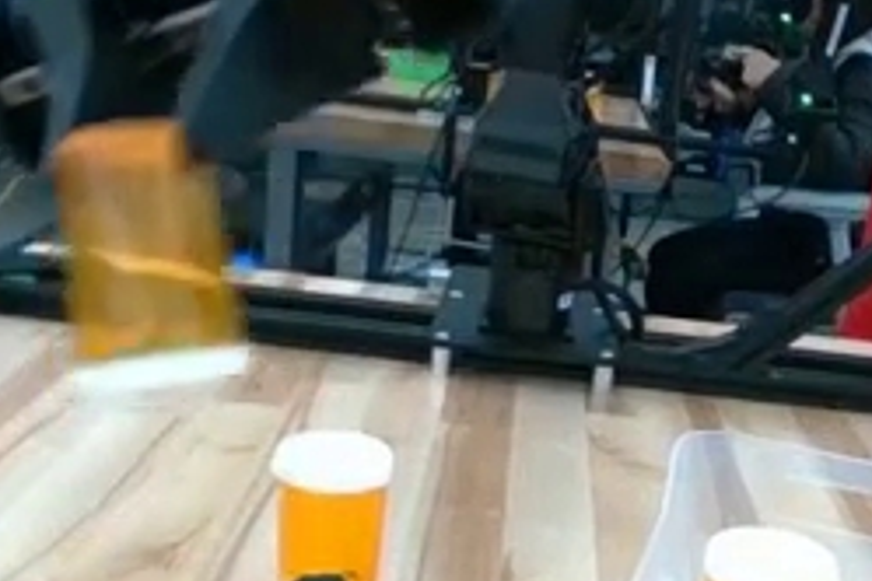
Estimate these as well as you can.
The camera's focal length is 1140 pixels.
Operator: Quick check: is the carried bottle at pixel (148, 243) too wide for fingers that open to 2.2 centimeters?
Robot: yes
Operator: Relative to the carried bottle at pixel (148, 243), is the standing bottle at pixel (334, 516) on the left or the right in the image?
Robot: right
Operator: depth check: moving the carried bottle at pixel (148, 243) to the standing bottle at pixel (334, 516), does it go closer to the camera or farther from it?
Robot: farther
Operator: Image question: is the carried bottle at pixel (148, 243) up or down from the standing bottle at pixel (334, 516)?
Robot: up
